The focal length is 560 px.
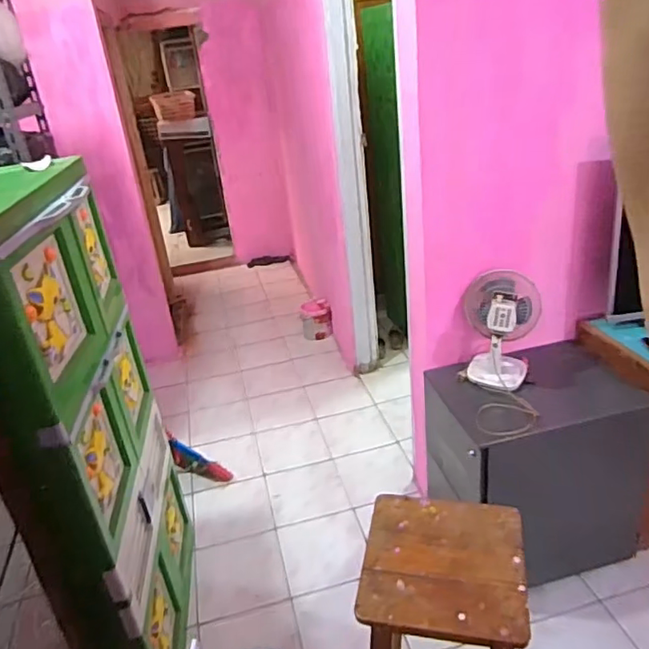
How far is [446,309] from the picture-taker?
1754mm

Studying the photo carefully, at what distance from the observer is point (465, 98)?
1.426 m

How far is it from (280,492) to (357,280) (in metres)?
1.024

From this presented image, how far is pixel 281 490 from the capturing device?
2.429 metres

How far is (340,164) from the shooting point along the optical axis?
250.2 cm

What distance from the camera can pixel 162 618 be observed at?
1.587m

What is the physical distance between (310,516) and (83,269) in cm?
137.5

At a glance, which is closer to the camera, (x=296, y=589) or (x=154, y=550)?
(x=154, y=550)

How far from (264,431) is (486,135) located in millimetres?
1674

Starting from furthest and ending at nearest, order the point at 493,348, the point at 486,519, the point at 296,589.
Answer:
the point at 296,589 → the point at 493,348 → the point at 486,519

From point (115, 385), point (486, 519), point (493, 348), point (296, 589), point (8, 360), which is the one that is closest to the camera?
point (8, 360)

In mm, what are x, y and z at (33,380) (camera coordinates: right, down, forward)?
(-529, 101, 1013)

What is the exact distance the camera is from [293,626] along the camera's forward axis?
1.770 metres

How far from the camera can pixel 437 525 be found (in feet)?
3.743

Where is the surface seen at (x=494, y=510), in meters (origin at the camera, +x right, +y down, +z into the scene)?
(0.336, 0.366, 1.135)

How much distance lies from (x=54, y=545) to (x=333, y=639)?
949 mm

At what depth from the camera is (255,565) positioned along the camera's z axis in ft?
6.070

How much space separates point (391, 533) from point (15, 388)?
77.5 cm

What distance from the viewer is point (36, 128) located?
190.2cm

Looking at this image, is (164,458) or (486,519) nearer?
(486,519)

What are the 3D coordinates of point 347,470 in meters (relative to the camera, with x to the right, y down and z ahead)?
(0.091, 0.589, 2.307)

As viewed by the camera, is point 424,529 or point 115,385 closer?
point 424,529

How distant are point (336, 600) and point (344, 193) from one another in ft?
5.374
